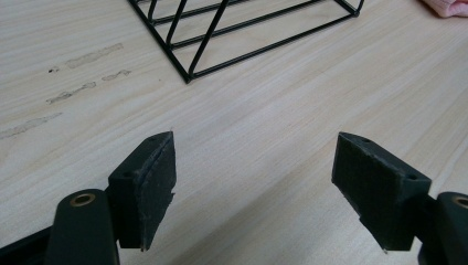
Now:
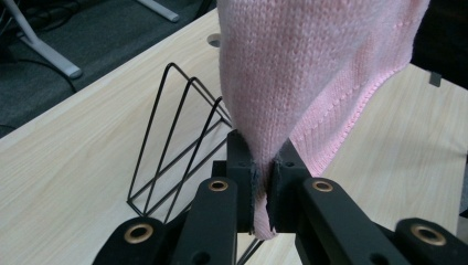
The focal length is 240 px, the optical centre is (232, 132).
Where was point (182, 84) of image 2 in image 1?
out of view
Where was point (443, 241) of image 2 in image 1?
on the gripper
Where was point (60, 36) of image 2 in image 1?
out of view
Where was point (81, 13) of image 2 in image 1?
out of view
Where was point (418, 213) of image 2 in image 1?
out of view
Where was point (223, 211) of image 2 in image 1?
on the gripper
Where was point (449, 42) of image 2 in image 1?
out of view
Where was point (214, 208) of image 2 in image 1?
on the gripper
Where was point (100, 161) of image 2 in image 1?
out of view
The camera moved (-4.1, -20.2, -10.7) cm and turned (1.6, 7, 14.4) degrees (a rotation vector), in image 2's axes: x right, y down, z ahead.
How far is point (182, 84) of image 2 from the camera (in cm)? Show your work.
Same point in image 1: out of view, so can't triangulate
Estimated depth ≈ 43.9 cm
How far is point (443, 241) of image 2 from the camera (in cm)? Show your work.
Same point in image 1: it moves with the camera, so can't triangulate
Estimated depth ≈ 5.4 cm
